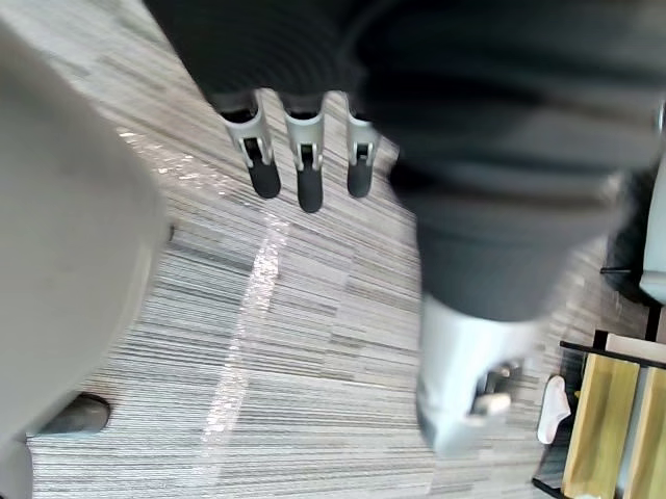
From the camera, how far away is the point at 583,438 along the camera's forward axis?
1.106 metres

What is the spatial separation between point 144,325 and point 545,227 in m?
0.602

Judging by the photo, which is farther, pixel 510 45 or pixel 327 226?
pixel 327 226

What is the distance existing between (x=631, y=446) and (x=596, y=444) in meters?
0.125

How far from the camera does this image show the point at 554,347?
4.018 ft

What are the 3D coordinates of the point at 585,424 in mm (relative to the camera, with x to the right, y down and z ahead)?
(853, 584, 1111)

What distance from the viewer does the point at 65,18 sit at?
0.449m

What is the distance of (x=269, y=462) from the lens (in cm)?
65.9

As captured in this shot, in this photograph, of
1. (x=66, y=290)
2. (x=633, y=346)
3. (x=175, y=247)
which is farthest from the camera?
(x=633, y=346)

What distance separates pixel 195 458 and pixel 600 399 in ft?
4.321

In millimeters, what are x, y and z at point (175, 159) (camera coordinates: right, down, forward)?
(-280, -166, 534)

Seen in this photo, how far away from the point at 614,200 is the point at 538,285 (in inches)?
0.94

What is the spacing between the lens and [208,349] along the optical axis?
0.583m

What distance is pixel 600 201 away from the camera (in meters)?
0.063

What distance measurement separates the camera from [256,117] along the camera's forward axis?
0.432ft

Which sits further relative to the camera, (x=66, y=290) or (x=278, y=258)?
(x=278, y=258)

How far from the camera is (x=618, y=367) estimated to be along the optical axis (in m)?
1.118

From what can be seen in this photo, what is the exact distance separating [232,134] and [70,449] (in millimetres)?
611

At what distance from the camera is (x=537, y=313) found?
86mm

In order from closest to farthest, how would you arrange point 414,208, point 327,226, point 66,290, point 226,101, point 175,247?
point 414,208 → point 226,101 → point 66,290 → point 175,247 → point 327,226

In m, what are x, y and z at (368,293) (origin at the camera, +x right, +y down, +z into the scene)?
(0.065, 0.086, 0.766)

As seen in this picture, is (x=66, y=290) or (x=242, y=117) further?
(x=66, y=290)

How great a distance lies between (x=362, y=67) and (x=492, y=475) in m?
1.354
